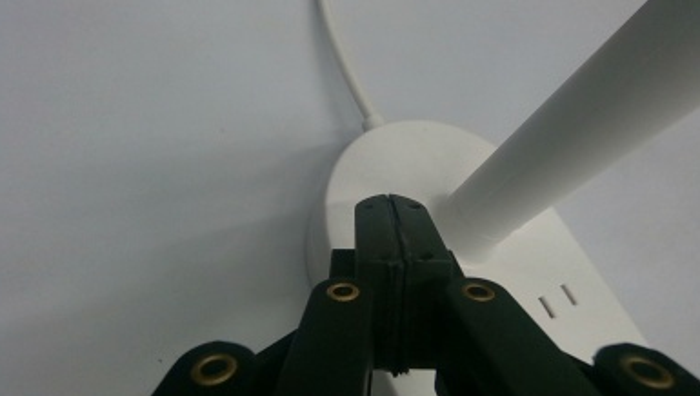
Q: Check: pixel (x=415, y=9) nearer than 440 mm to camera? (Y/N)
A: Y.
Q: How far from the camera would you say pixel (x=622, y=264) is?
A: Approximately 199 mm.
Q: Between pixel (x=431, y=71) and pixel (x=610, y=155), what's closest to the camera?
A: Pixel (x=610, y=155).
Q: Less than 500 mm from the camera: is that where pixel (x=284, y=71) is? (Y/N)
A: Y.
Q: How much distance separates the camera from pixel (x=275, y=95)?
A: Approximately 184 mm.
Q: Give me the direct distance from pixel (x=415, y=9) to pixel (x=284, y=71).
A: Approximately 114 mm.
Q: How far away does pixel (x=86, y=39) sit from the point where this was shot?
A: Approximately 168 mm.
